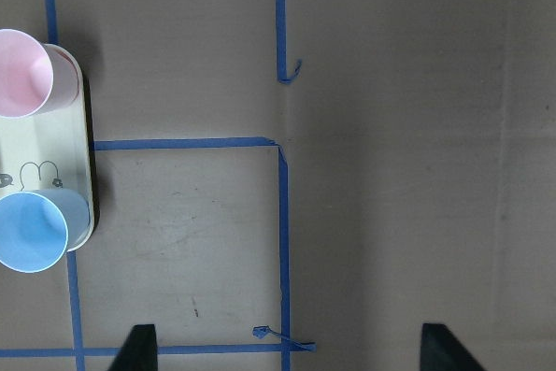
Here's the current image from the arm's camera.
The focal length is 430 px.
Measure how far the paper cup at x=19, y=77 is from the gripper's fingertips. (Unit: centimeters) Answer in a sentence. Measured from the fingertips, the paper cup at x=19, y=77 is 42.0 cm away.
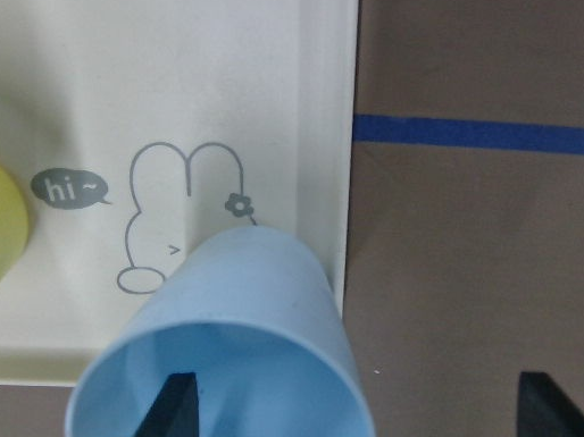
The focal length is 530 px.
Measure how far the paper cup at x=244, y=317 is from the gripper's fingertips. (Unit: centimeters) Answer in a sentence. Measured from the fingertips, the paper cup at x=244, y=317 is 5.3 cm away.
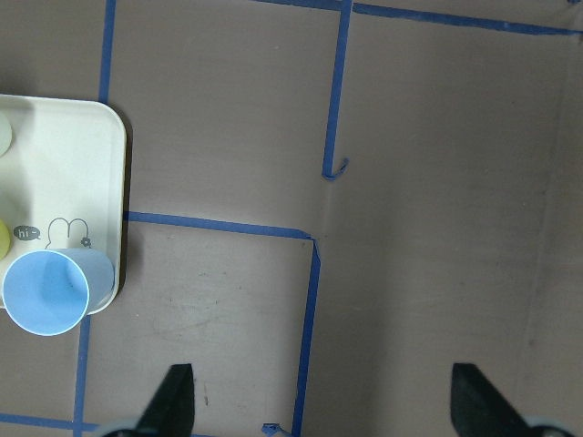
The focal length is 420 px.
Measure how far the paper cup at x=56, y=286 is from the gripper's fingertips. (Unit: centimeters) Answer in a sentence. Measured from the fingertips, the paper cup at x=56, y=286 is 37.3 cm away.
